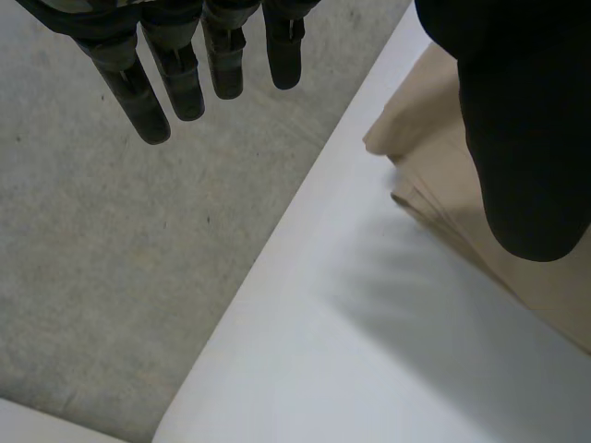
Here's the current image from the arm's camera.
camera range to pixel (232, 123) (centimeters) = 57
extra camera distance pixel (86, 309) compared to pixel (345, 216) (centimeters) = 14
pixel (49, 116) observed depth (centimeters) = 50
